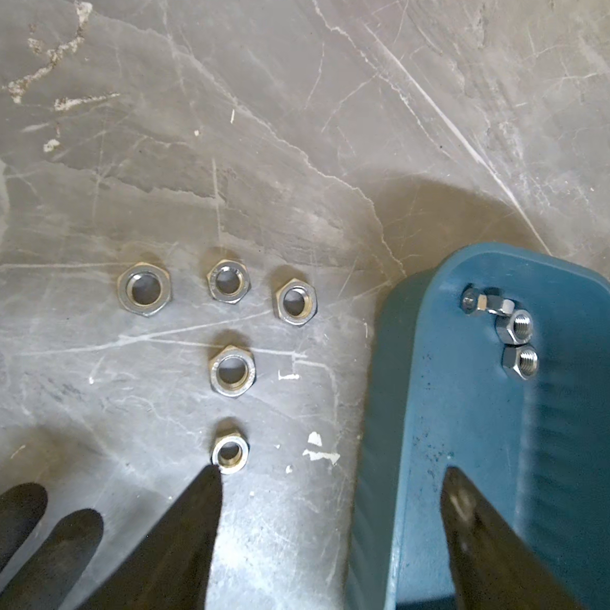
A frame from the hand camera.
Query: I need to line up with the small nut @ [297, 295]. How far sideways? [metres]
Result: 0.016 m to the left.
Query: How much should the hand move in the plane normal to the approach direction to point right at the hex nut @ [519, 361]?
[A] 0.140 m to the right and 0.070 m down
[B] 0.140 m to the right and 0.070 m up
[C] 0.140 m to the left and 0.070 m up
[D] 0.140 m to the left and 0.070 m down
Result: A
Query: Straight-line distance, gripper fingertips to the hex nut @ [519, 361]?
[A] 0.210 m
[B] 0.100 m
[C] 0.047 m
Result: A
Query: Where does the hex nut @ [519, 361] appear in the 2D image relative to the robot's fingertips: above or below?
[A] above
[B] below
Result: A
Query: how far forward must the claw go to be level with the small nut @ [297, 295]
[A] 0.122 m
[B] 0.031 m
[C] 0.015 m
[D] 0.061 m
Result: A
